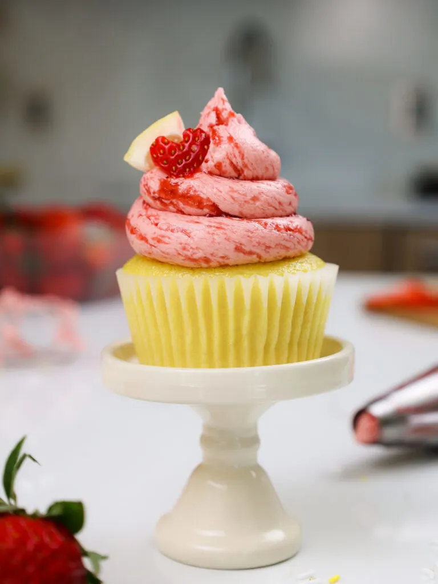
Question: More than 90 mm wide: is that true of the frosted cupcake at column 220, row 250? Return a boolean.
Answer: False

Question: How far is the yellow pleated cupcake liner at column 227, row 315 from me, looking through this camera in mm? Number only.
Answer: 345

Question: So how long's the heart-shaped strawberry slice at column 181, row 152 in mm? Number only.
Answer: 17

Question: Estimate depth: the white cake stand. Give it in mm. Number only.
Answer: 361

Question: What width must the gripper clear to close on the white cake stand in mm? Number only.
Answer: 71

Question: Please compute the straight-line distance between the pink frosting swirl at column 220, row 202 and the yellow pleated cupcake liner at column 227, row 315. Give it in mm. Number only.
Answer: 33

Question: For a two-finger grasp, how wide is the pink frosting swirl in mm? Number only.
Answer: 49

